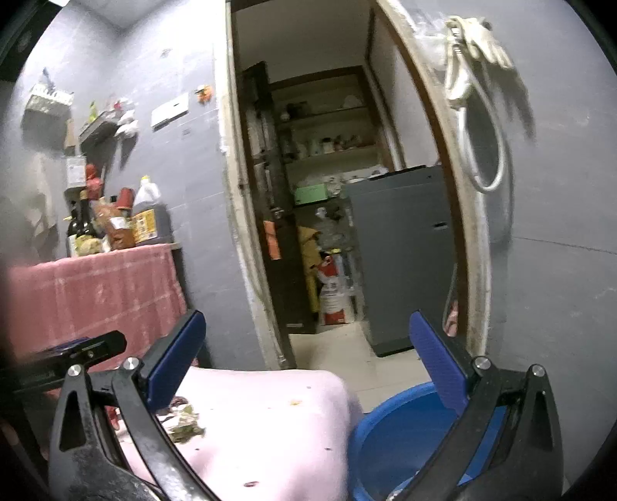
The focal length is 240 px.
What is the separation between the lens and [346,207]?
113.0cm

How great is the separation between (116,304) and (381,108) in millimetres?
2079

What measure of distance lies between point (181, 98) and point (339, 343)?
4.798ft

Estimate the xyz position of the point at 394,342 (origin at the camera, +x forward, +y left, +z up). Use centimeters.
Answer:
(103.9, -44.6, -48.6)

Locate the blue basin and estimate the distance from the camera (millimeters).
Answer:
[397, 401], 302 millimeters

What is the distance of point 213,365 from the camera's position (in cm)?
74.9

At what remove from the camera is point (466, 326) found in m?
0.667

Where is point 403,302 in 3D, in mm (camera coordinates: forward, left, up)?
(1005, -460, -268)

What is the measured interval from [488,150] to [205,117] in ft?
3.073

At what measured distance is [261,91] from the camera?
57.36 inches

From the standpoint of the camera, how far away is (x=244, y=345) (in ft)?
2.393

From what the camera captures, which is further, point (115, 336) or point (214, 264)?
point (214, 264)

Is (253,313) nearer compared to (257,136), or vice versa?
(253,313)

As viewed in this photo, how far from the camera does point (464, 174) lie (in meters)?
0.587

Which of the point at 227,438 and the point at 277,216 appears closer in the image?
the point at 227,438

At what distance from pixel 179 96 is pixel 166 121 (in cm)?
10.9

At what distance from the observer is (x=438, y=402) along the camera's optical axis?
28.9cm

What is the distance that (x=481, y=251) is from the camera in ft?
1.925
